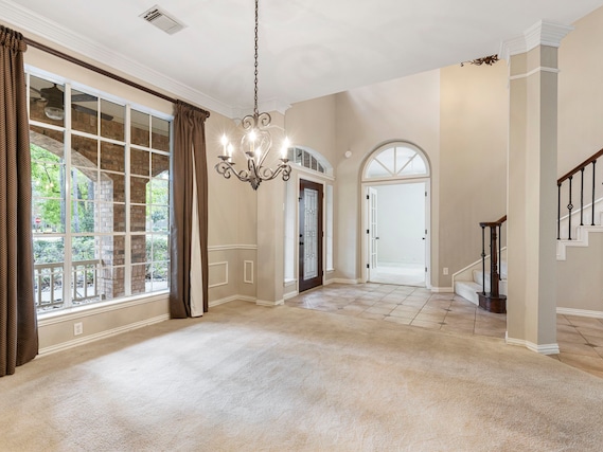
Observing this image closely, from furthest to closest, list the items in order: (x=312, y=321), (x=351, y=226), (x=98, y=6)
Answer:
(x=351, y=226) > (x=312, y=321) > (x=98, y=6)

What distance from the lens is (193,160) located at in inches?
167

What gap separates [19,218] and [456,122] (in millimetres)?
6386

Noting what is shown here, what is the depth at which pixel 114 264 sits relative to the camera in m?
3.62

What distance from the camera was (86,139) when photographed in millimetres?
3354

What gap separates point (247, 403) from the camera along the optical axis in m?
2.15

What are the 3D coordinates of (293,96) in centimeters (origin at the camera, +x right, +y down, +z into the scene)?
(-12, -188, 463)

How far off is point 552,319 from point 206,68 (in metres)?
4.50

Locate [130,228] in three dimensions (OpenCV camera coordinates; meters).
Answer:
(-2.01, 0.02, 3.76)

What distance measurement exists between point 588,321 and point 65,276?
5947 mm

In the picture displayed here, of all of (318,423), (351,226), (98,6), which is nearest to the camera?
(318,423)

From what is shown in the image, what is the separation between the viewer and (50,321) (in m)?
2.96

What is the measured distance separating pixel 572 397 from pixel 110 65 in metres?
5.04

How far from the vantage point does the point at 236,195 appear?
203 inches

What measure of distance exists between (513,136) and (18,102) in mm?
4468

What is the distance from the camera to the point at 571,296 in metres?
4.16

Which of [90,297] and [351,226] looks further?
[351,226]

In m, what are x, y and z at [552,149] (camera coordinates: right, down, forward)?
(2.33, -0.71, 2.93)

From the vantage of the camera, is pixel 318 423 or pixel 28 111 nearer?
pixel 318 423

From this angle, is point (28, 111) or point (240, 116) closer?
point (28, 111)

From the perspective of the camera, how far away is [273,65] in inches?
144

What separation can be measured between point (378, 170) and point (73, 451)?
6302 millimetres

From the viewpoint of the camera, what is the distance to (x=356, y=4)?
262 centimetres
